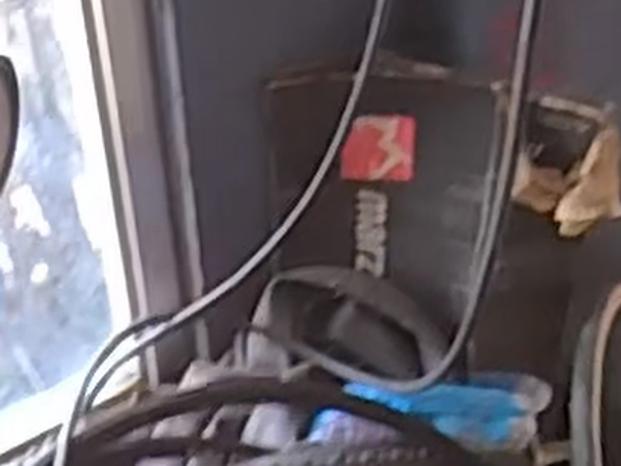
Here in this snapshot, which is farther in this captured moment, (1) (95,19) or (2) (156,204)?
(2) (156,204)

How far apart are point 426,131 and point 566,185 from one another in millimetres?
141

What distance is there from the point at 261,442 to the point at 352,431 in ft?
0.28

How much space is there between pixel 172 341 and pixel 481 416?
331mm

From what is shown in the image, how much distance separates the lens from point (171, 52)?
1040 mm

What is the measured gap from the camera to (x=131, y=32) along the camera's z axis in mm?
1037

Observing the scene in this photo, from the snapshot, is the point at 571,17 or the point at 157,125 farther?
the point at 571,17

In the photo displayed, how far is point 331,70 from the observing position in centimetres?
111.1

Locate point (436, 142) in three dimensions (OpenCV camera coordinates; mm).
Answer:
(122, -89, 1156)

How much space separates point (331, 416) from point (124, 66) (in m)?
0.38

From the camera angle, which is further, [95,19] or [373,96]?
[373,96]

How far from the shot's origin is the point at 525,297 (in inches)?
47.74

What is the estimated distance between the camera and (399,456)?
1.04 m

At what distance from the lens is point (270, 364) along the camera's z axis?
3.912 ft

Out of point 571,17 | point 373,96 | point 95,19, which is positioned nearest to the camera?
point 95,19

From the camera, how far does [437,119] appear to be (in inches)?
44.85

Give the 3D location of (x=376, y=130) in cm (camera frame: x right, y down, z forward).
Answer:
(6.4, -10.1, 114.9)

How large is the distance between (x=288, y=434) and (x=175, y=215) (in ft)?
0.81

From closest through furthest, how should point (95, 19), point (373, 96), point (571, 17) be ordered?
1. point (95, 19)
2. point (373, 96)
3. point (571, 17)

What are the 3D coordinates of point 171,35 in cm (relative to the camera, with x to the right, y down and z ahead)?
(-12.4, -17.6, 102.8)

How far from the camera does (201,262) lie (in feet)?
3.89

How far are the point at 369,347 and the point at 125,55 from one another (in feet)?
1.30

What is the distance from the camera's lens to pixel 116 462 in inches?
45.80
